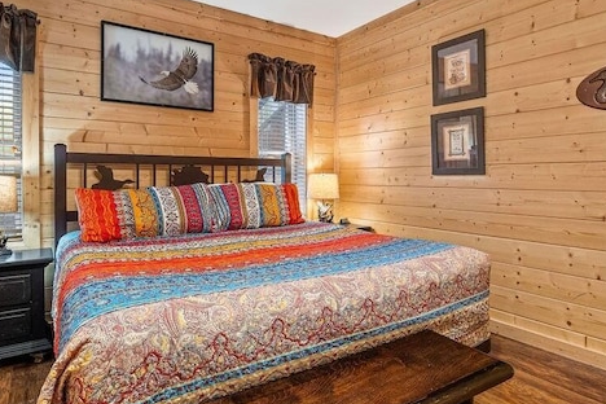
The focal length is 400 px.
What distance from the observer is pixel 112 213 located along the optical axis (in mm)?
2479

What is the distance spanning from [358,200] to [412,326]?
2449mm

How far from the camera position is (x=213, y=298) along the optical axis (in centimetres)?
135

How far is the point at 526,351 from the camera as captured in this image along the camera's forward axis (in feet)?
8.98

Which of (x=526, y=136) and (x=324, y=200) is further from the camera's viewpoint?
(x=324, y=200)

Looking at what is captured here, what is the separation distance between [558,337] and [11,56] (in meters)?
4.12

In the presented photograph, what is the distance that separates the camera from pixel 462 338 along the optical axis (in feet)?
6.90

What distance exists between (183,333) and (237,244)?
44.9 inches

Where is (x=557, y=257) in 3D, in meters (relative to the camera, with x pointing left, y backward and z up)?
(-1.67, -2.67, -0.36)

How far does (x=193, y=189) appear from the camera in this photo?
287cm

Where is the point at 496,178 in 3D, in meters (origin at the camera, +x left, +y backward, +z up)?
(-1.43, -2.98, 0.18)

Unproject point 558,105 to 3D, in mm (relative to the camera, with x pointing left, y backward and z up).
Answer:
(-1664, -2601, 632)

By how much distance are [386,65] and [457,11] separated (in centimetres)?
80

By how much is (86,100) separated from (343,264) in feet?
7.96

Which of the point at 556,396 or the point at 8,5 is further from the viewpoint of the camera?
the point at 8,5

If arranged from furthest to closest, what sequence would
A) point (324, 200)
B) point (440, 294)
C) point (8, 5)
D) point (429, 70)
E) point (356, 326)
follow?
point (324, 200), point (429, 70), point (8, 5), point (440, 294), point (356, 326)

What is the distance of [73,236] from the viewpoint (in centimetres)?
257

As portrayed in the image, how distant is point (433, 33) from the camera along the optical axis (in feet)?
11.1

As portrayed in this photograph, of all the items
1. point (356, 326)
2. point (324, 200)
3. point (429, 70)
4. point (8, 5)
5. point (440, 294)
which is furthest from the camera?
point (324, 200)

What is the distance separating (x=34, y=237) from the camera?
282 centimetres

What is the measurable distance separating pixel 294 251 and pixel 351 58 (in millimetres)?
2813

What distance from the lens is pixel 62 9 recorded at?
2835 millimetres

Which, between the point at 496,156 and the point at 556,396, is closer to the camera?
the point at 556,396
